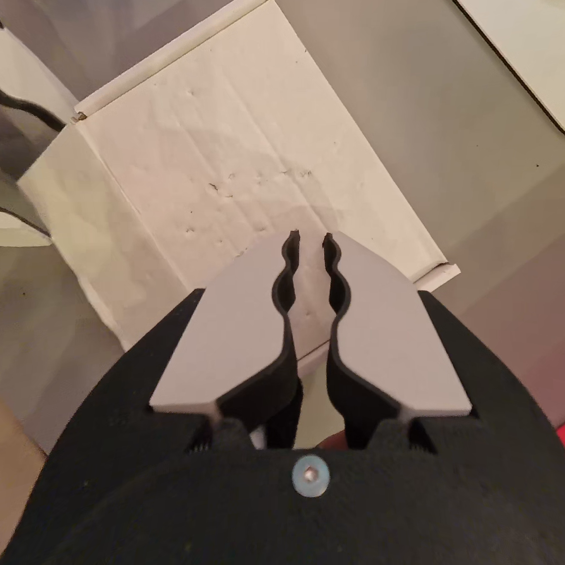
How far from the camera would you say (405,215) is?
0.136m

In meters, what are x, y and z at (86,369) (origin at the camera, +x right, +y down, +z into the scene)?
(-0.116, 0.051, 0.205)

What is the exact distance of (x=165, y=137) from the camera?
14.2cm

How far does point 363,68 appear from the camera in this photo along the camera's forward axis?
0.597 feet

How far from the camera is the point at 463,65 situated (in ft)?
0.581

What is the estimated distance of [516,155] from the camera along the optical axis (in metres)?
0.178

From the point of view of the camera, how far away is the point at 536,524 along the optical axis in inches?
1.73

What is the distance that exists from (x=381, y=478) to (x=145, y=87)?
0.551 ft

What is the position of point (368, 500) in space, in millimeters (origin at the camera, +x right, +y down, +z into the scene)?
(13, 32, 48)

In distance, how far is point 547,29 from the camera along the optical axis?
16.8 cm

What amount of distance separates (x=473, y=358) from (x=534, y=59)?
21.6 cm

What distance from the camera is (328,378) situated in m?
0.079

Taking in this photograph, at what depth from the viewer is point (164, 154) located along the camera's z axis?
5.60 inches

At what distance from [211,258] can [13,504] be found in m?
0.217

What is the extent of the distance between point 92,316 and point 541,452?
21.9 cm

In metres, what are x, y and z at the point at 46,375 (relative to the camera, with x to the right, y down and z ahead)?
(-0.140, 0.054, 0.207)
